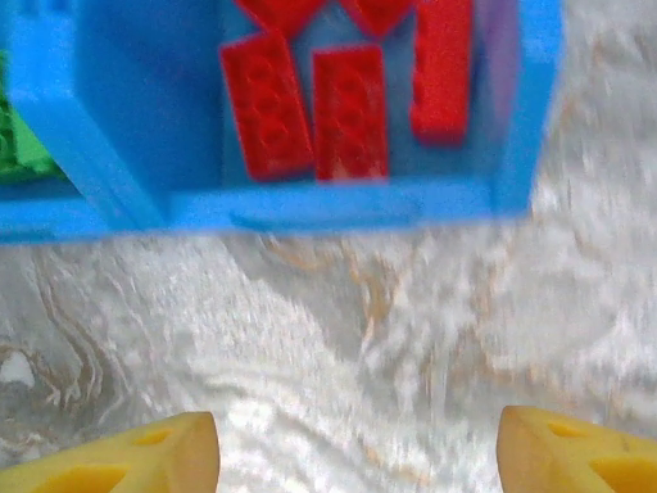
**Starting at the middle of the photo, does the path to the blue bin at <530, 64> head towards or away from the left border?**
Away from

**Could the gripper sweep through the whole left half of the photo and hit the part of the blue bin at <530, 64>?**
No

